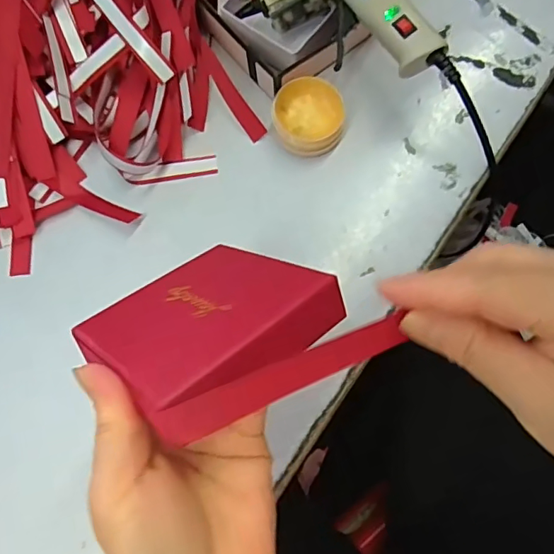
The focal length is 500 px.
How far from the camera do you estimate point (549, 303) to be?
0.538ft

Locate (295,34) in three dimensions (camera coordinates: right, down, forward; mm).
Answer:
(15, -192, 393)

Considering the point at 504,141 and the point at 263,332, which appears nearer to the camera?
the point at 263,332

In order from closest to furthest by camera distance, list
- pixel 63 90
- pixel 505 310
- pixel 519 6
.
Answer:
pixel 505 310 < pixel 63 90 < pixel 519 6

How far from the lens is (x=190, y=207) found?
1.258 feet

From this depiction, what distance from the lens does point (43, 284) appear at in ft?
1.23

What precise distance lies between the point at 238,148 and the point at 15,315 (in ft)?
0.69

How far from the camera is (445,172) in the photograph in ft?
1.24

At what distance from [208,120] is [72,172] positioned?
11.3cm

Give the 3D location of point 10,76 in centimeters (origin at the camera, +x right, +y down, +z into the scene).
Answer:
(-19.8, -14.9, 36.8)

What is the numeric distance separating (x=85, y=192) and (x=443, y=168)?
0.27 m

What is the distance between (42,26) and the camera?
14.31 inches

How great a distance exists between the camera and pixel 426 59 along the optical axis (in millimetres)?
345

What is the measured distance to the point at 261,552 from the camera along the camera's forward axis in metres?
0.19

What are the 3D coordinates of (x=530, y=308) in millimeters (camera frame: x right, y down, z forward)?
(83, 10, 167)

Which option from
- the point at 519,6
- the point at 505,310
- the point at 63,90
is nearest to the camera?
the point at 505,310

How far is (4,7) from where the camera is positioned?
36.4cm

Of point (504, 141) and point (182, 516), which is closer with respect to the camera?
point (182, 516)

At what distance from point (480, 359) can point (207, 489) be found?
114mm

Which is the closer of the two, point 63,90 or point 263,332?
point 263,332

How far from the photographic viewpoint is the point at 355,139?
15.28 inches

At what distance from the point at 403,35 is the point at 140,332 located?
268 millimetres

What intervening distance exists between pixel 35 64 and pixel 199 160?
0.14 meters
